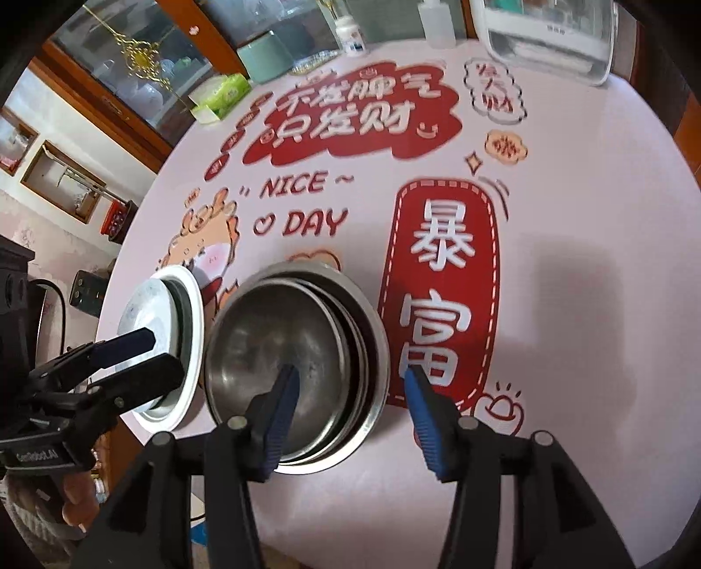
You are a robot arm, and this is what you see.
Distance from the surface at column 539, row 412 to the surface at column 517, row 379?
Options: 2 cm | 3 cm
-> 3 cm
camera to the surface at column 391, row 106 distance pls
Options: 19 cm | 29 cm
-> 29 cm
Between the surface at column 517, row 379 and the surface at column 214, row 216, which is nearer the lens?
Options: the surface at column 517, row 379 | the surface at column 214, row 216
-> the surface at column 517, row 379
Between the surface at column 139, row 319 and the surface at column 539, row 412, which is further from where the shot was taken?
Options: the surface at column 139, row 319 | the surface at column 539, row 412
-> the surface at column 139, row 319
